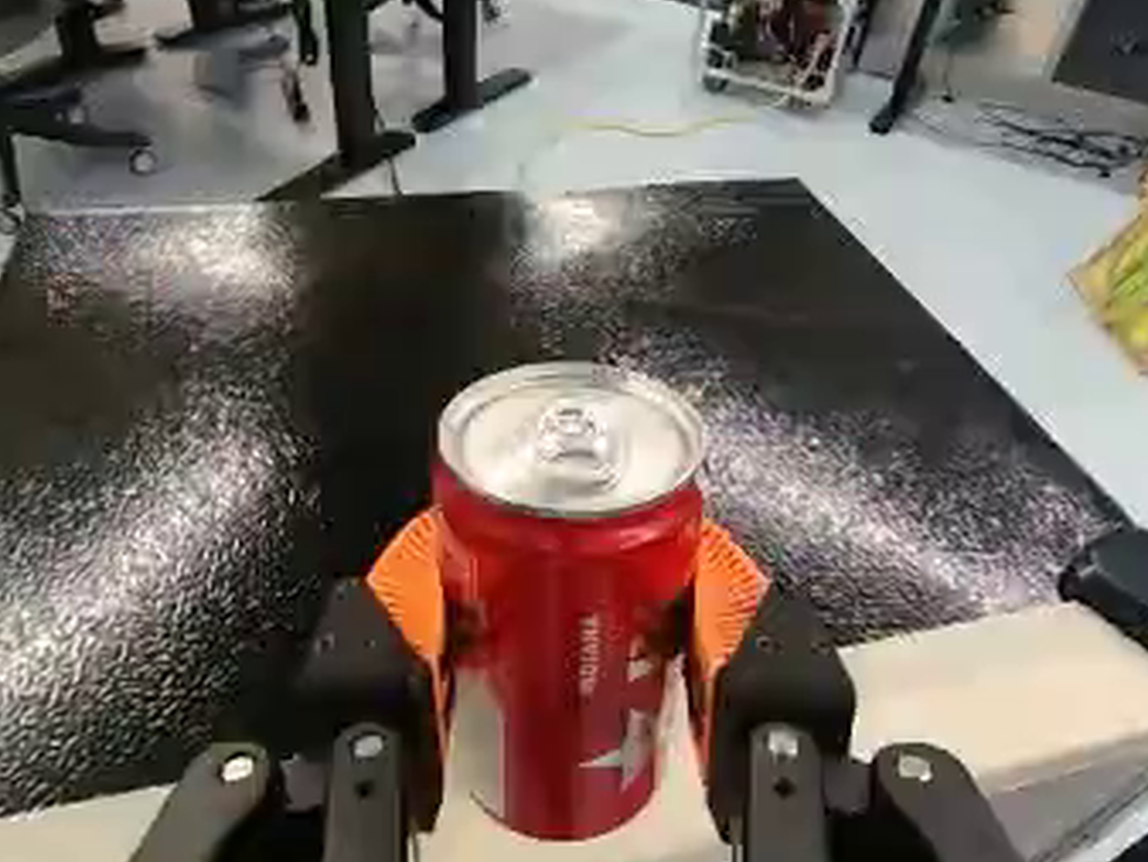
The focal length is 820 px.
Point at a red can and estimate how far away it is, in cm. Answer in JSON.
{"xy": [574, 672], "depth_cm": 17.5}
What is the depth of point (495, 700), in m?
0.18
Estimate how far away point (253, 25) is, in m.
2.97
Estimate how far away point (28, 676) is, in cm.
24.6
